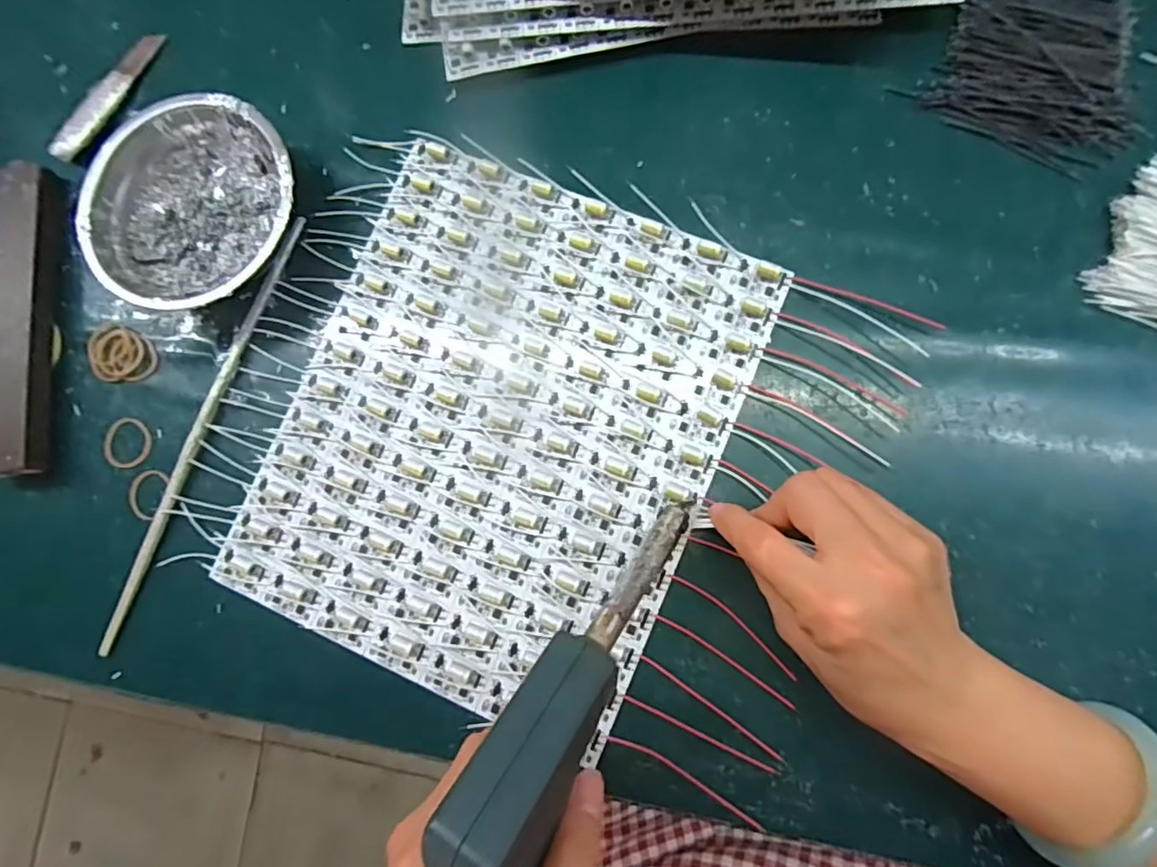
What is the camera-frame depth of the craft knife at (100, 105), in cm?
37.7
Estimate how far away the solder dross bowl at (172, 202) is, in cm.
34.0
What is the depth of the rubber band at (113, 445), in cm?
34.5
